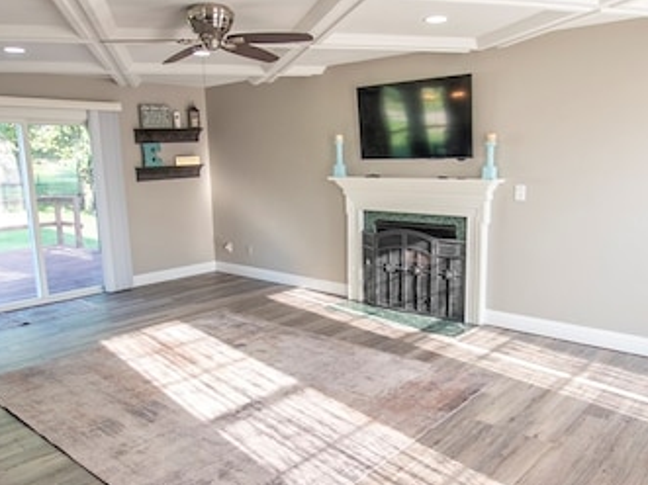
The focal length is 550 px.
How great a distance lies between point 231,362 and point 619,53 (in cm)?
354

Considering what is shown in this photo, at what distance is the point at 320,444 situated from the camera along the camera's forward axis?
289 cm

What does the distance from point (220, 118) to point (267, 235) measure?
160cm

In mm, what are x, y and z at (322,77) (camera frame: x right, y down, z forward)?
(-13, -1716, 5782)

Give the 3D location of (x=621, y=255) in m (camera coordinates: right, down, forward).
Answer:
(2.19, 0.10, 3.99)

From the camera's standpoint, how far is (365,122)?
5379 mm

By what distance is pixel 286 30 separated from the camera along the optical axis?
13.1 ft

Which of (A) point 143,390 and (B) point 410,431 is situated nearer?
(B) point 410,431

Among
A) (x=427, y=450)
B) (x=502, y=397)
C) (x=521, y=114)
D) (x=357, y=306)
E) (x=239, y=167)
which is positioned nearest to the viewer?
(x=427, y=450)

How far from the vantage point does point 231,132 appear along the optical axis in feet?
22.4

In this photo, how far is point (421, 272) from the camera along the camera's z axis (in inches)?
204

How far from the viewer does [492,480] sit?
2.53m

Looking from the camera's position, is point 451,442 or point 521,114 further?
point 521,114

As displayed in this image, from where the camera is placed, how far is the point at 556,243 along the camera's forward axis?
14.2ft

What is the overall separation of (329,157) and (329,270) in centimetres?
124

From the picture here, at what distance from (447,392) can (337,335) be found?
138 cm

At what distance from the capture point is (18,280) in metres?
6.56

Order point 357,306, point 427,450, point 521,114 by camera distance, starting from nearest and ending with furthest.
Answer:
1. point 427,450
2. point 521,114
3. point 357,306

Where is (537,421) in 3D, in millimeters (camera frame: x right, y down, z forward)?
(1216, 1022, 3064)

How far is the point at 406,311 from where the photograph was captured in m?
5.29

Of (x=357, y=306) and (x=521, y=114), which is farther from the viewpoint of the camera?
(x=357, y=306)

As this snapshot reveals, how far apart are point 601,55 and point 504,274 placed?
183cm

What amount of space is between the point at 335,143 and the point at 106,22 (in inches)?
105
